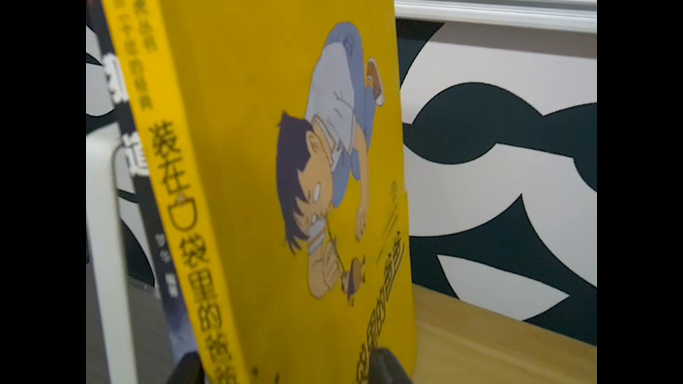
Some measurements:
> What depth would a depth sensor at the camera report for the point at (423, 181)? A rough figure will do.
Looks like 42 cm.
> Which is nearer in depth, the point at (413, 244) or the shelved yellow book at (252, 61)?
Closer: the shelved yellow book at (252, 61)
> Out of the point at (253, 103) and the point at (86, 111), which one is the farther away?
Looks like the point at (86, 111).
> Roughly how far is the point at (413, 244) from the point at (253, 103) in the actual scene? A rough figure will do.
roughly 39 cm
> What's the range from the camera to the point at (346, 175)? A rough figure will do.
That's 14 cm.
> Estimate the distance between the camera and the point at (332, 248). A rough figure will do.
Looks like 12 cm.
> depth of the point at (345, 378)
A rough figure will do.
I'd estimate 13 cm.
